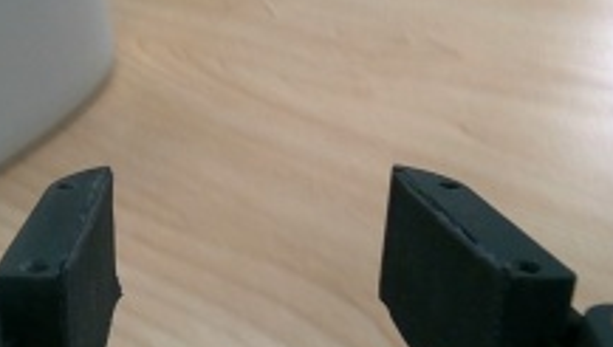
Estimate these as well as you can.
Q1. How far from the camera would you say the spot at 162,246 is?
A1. Estimated at 22.0 centimetres.

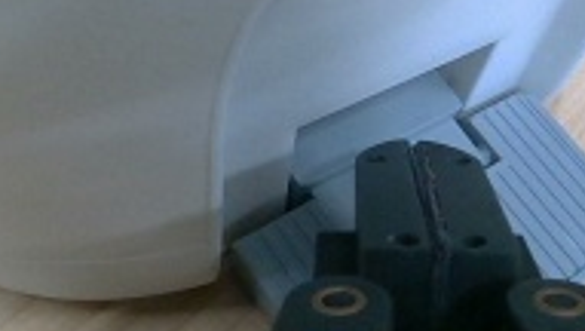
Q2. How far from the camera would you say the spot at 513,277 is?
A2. Estimated at 7.9 centimetres.

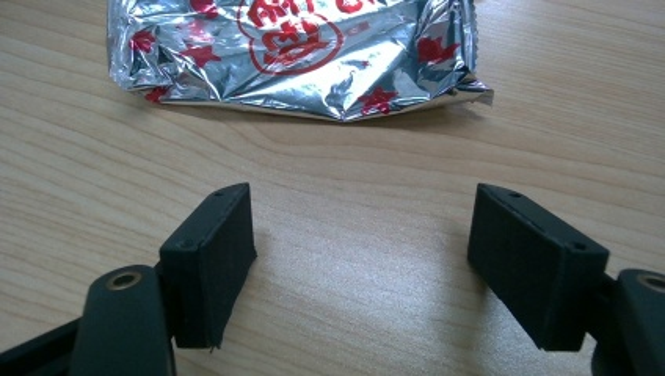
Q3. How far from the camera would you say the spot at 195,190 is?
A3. Estimated at 11.6 centimetres.

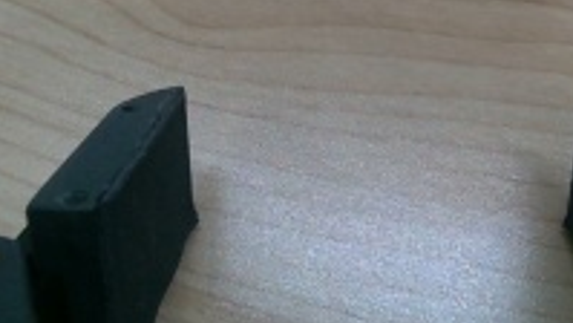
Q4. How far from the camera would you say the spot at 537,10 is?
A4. Estimated at 12.2 centimetres.

